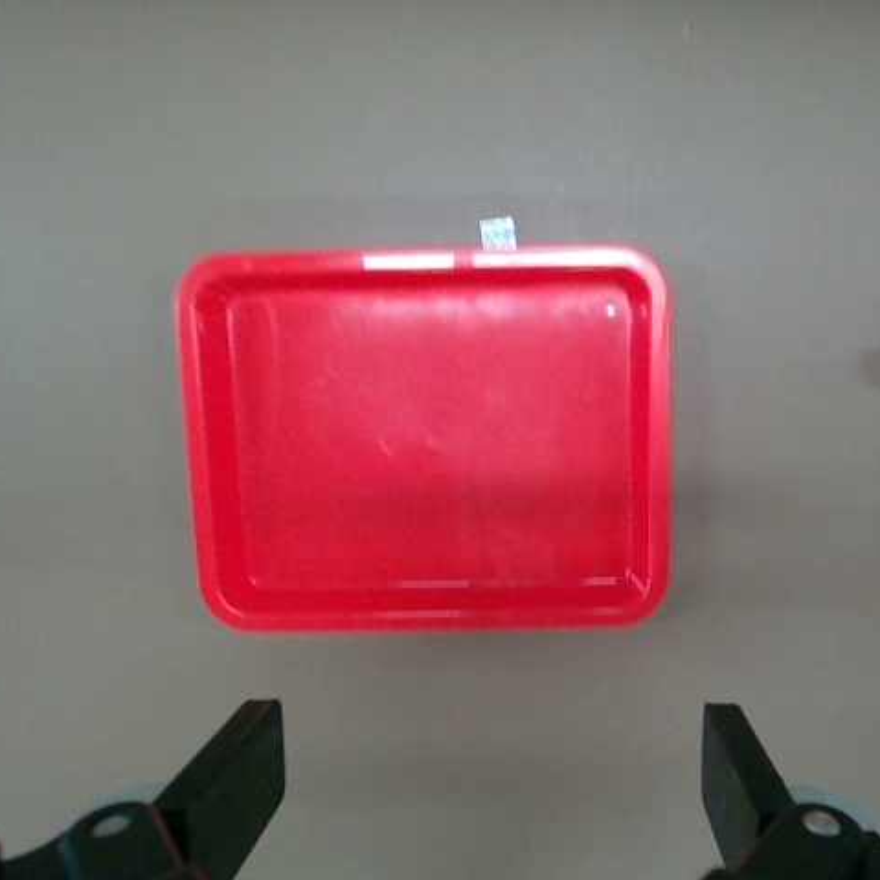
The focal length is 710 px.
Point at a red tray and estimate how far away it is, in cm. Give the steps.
Position in the image: (430, 430)
Endpoints: (190, 445), (670, 434)
Apparent size = √((670 − 190)² + (445 − 434)²) = 480 px
Real size ≈ 32.8 cm
Depth = focal length × real size ÷ apparent size = 710 × 32.8 ÷ 480 = 48.5 cm
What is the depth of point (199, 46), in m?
0.477
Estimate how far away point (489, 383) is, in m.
0.509
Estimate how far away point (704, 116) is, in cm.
48.4
